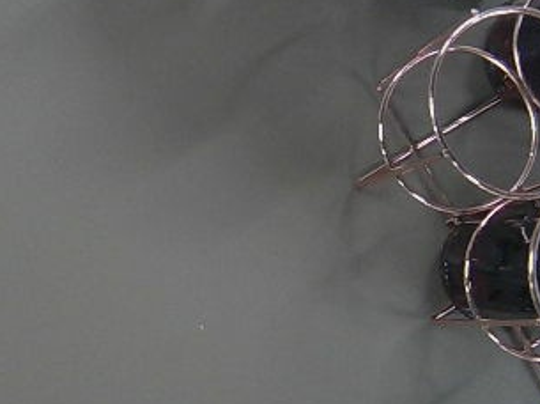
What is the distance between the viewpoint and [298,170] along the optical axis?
18.62 inches

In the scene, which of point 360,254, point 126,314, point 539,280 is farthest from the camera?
point 360,254

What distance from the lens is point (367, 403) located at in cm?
46.4

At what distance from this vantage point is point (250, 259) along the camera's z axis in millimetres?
459

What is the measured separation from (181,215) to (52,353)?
10.3cm

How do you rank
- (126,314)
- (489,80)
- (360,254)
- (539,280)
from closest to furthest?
(539,280) → (126,314) → (360,254) → (489,80)

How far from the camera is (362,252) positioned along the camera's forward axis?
1.560 ft

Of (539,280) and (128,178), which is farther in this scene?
(128,178)

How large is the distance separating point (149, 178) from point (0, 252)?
3.54 inches

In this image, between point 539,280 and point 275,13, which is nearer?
point 539,280

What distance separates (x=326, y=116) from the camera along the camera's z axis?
481 mm

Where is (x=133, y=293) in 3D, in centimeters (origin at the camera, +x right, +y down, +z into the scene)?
(-7.4, 5.0, 44.1)

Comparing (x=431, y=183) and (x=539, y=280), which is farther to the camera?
(x=431, y=183)

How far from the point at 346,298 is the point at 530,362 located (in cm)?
11.7

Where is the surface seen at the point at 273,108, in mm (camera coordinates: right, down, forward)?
(2, -53, 474)

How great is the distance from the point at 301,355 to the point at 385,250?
0.077 meters

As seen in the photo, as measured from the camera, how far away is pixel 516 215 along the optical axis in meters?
0.428

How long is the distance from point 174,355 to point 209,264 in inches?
2.10

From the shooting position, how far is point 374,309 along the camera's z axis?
473 mm

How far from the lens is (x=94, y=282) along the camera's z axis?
0.437 metres

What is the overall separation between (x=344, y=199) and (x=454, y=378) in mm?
120

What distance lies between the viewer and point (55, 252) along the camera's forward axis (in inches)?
17.10

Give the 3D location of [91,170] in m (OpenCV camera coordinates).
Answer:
(-0.098, -0.017, 0.445)
